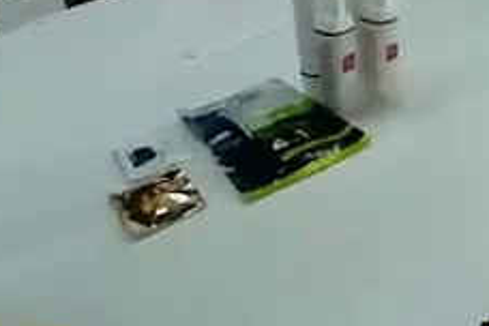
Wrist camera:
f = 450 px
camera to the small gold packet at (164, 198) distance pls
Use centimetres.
About 33.0 cm
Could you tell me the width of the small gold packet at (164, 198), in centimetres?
About 6.1 cm
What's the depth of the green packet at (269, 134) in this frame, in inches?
About 15.1 in
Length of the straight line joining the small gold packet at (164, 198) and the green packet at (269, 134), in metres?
About 0.106 m
